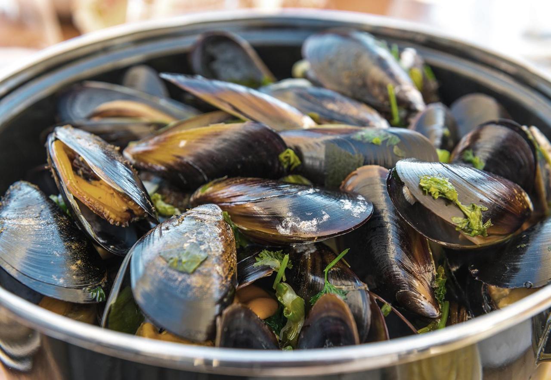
the leafy garnish at (452, 195) to the open mussel shell at (285, 208) straight line: 5.1 centimeters.
camera range to the open mussel shell at (285, 208): 24.6 centimeters.
distance from camera to the leafy garnish at (452, 195): 24.1 centimeters.
the spot at (232, 131) depth (from camera): 26.8 centimeters.
